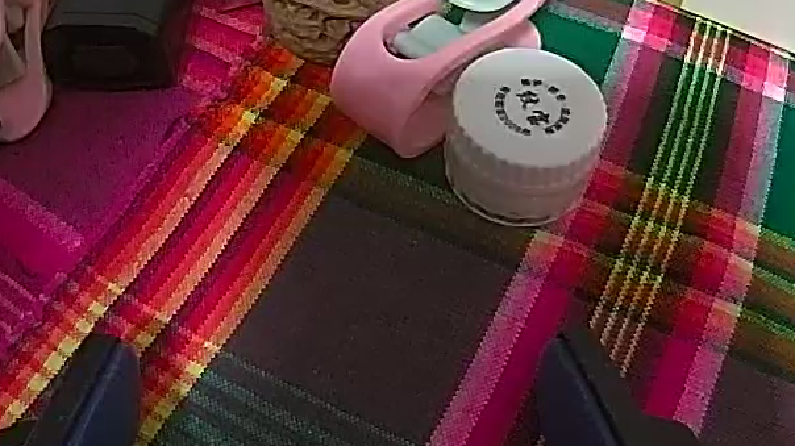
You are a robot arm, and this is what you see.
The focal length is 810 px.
Centring the white lid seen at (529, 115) horizontally in the frame: does it need to travel right or left? Left
Does the white lid measure less than 1 cm in width? No
